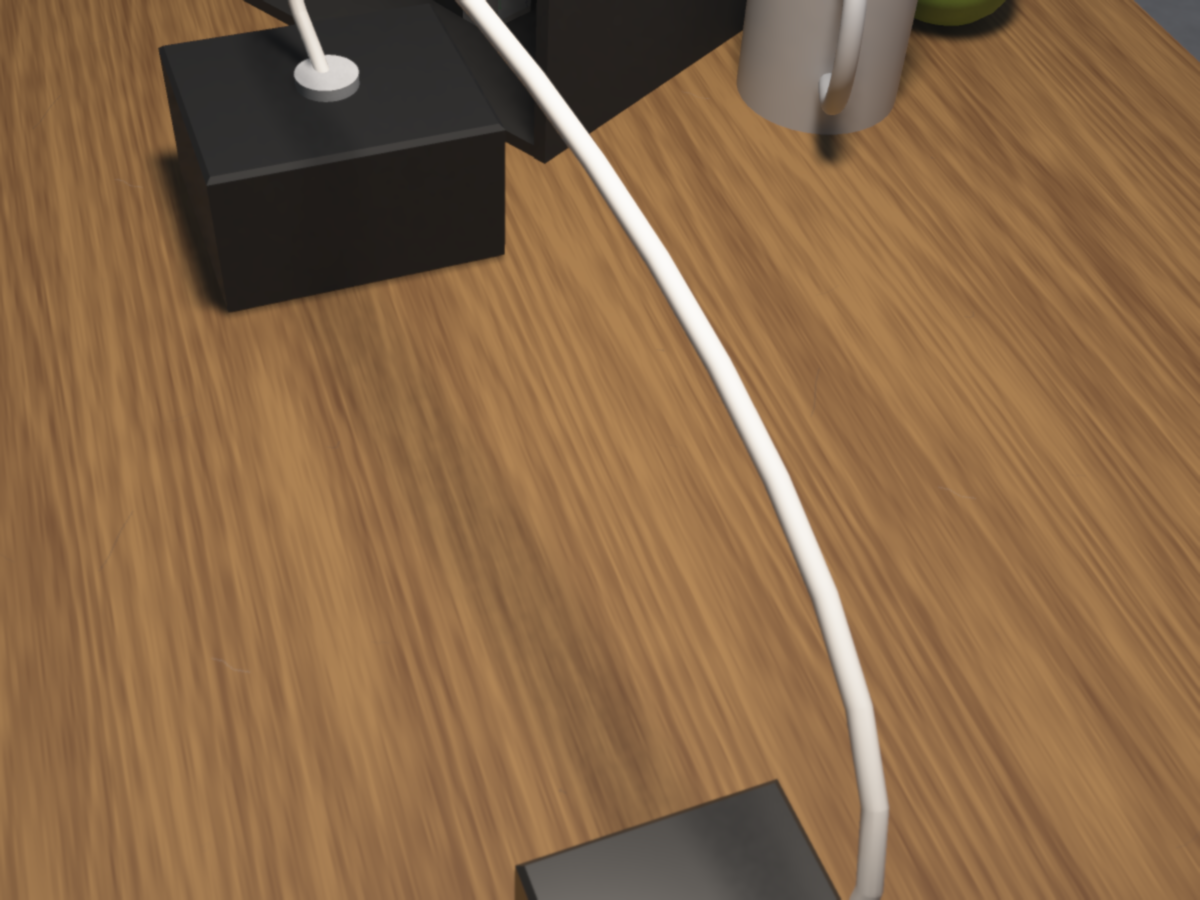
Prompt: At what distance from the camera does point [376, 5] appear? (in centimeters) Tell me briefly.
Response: I'd say 74.7 centimetres.

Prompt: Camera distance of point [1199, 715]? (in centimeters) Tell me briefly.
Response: That's 49.0 centimetres.

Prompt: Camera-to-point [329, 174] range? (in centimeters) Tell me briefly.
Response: Point [329, 174] sits about 56.8 centimetres away.

